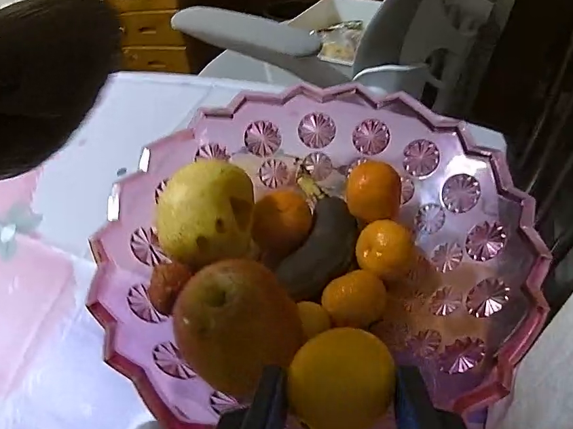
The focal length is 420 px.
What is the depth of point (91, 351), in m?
0.261
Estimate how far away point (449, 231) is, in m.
0.297
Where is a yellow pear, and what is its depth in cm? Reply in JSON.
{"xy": [203, 210], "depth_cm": 22.8}
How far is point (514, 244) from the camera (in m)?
0.254
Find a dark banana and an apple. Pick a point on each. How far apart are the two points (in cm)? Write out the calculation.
Dark banana: pixel (322, 247), depth ≈ 27.2 cm
Apple: pixel (237, 325), depth ≈ 18.0 cm
Gap in the image plane ≈ 5.2 cm
Depth gap = 27.2 - 18.0 = 9.2 cm
Straight-line distance = √(gap in the image plane² + depth gap²) = √(5.2² + 9.2²) = 10.6 cm
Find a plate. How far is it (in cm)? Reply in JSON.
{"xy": [474, 244], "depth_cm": 28.0}
